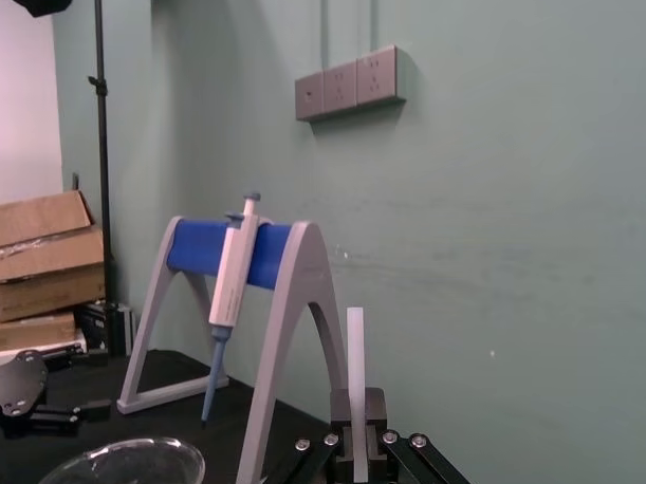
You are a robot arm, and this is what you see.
Q: Depth estimate for pixel (313, 402), please. Answer in meters. Digits only.
A: 0.95
Q: Depth estimate for pixel (266, 172), please. Answer in meters. Digits only.
A: 1.04
Q: Depth estimate for pixel (145, 455), please. Answer in meters. Digits only.
A: 0.28
Q: Depth estimate for pixel (189, 63), please. Answer in meters. Digits only.
A: 1.28
Q: Depth estimate for pixel (76, 136), please. Answer in meters. Digits only.
A: 2.14
Q: Depth estimate for pixel (34, 74), please. Answer in meters. Digits only.
A: 2.24
Q: From the viewpoint of this shot, is pixel (42, 328) under 3 m away?
A: yes
